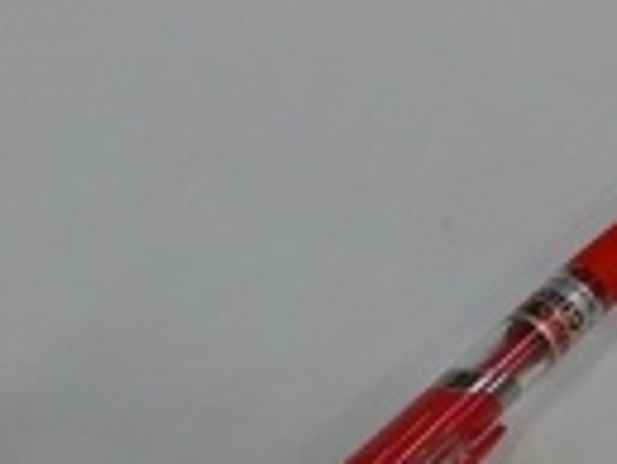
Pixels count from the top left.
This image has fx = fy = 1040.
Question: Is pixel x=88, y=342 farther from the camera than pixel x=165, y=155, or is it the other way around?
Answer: Pixel x=165, y=155

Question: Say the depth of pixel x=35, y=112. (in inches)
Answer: 9.3 inches

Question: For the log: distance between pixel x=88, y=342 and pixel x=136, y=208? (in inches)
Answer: 1.4 inches

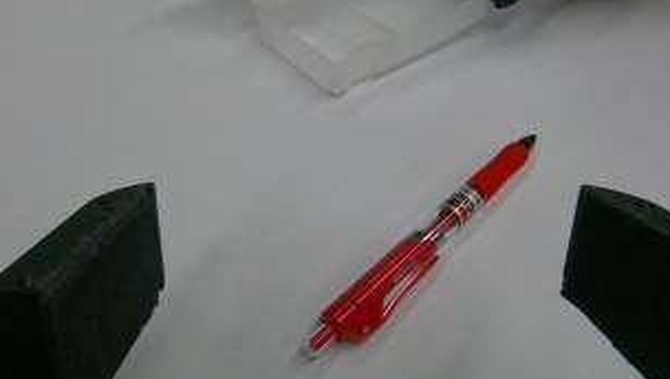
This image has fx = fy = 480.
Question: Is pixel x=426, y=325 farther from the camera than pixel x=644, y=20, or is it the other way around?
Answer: Pixel x=644, y=20

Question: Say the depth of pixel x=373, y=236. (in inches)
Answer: 7.6 inches

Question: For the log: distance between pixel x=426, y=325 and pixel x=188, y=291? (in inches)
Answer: 3.4 inches

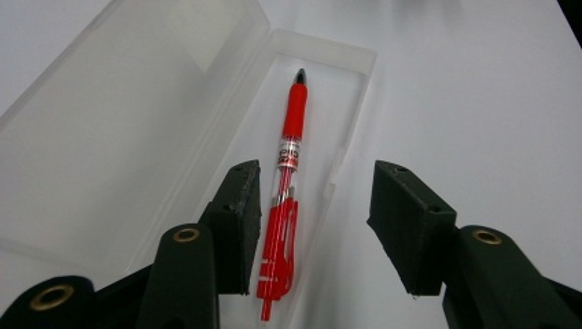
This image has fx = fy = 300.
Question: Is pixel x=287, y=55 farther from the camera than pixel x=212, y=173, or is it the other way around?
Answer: Pixel x=287, y=55

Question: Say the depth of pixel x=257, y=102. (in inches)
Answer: 7.8 inches

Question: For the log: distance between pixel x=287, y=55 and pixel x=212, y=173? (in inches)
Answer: 4.0 inches

